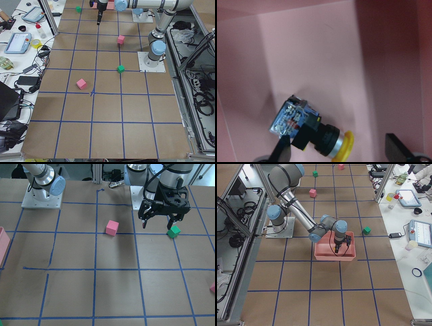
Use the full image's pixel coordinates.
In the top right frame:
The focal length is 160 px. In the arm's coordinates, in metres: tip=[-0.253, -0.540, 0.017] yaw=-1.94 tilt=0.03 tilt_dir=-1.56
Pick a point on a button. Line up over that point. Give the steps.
Button: pixel (312, 130)
Where the gripper would land: (336, 137)
Offset right in the image ~ -0.023 m
Offset up in the image ~ 0.015 m
Image right, in the arm's axes = (cos(yaw), sin(yaw)) = (cos(-1.94), sin(-1.94)) = (-0.361, -0.933)
Image up, in the arm's axes = (-sin(yaw), cos(yaw)) = (0.933, -0.361)
Move = offset right * image right + offset up * image up = -0.023 * (-0.361, -0.933) + 0.015 * (0.933, -0.361) = (0.022, 0.016) m
Goal = tip + move = (-0.253, -0.540) + (0.022, 0.016) = (-0.231, -0.524) m
Length of the move = sqrt(0.022**2 + 0.016**2) = 0.027 m
Lined up to begin with (within 0.02 m)? 0.027 >= 0.02, so no
